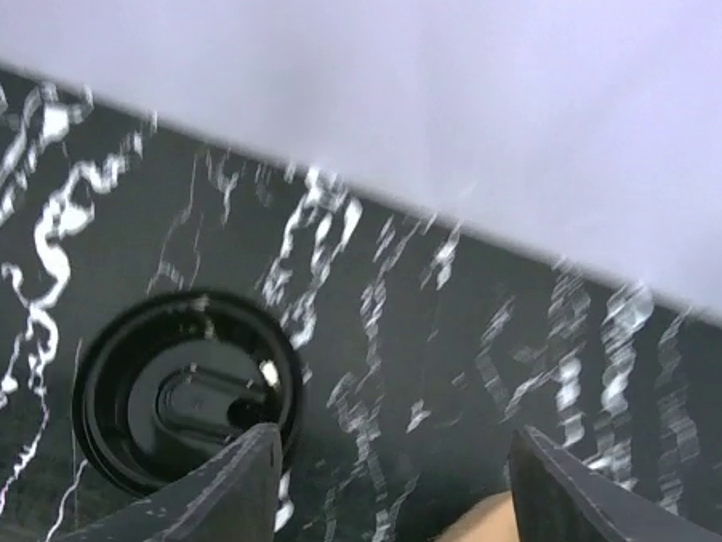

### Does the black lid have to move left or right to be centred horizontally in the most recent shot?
right

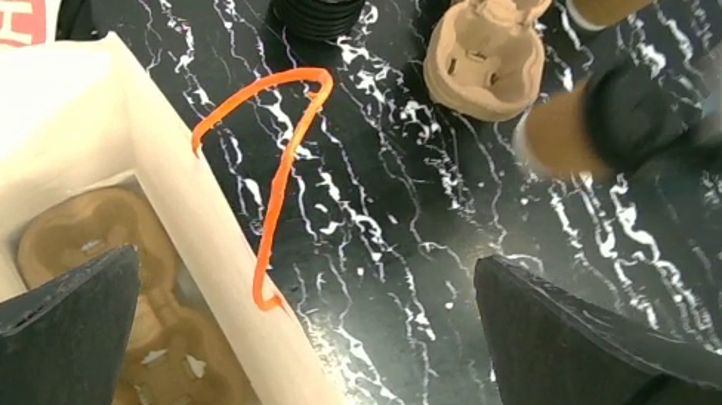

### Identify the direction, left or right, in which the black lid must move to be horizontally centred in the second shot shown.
left

